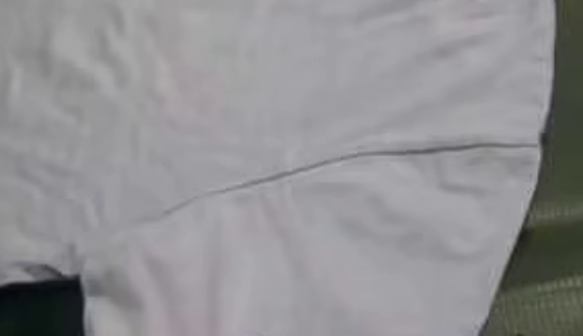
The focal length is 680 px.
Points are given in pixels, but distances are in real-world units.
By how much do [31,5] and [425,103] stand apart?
31.4cm

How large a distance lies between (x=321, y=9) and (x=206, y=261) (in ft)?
0.553

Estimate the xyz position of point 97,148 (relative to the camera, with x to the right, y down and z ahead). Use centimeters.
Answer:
(-10.0, -1.0, 36.6)

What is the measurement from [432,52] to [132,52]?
18.2cm

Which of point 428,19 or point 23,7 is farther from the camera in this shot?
point 23,7

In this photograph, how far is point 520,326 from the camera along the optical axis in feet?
0.761

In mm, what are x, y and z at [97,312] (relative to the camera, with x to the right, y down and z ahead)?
(-83, 62, 297)

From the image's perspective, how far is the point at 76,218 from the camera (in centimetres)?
33.5

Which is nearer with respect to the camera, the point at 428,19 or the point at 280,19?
the point at 428,19

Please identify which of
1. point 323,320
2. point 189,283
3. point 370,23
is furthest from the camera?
point 370,23

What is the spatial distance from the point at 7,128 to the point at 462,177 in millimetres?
266

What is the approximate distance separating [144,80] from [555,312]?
25.9 centimetres

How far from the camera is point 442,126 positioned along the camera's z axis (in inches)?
11.88

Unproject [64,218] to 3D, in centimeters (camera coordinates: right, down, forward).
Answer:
(-10.8, 2.5, 33.8)

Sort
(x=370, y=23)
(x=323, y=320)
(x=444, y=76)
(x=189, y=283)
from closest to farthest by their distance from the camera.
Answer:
(x=323, y=320) < (x=189, y=283) < (x=444, y=76) < (x=370, y=23)

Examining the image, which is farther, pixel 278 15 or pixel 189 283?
pixel 278 15

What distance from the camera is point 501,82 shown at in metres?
0.308

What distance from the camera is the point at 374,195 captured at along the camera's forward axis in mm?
288

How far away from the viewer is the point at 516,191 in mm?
268

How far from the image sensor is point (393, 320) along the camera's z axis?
249 millimetres

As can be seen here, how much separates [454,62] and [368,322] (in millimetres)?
143

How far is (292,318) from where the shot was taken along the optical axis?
0.865 ft

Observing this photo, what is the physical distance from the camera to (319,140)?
1.050ft
